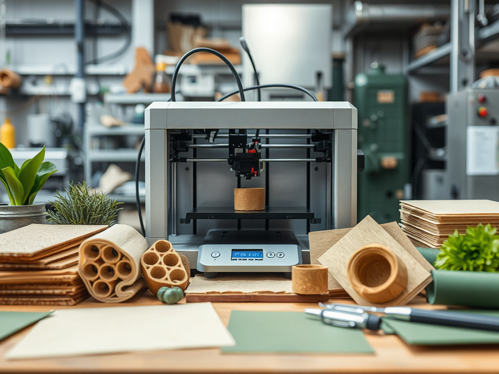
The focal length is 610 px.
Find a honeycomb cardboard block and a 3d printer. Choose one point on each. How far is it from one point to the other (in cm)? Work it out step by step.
Honeycomb cardboard block: at (112, 263), depth ≈ 98.2 cm
3d printer: at (247, 160), depth ≈ 116.4 cm
Gap in the image plane ≈ 27.8 cm
Depth gap = 116.4 - 98.2 = 18.2 cm
Total distance = √(gap in the image plane² + depth gap²) = √(27.8² + 18.2²) = 33.2 cm
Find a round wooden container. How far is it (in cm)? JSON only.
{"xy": [376, 273], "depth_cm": 101.2}
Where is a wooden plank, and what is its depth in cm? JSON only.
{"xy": [255, 297], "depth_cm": 100.8}
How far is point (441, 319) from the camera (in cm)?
86.4
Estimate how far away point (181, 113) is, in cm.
113.4
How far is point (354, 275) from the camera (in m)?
0.971
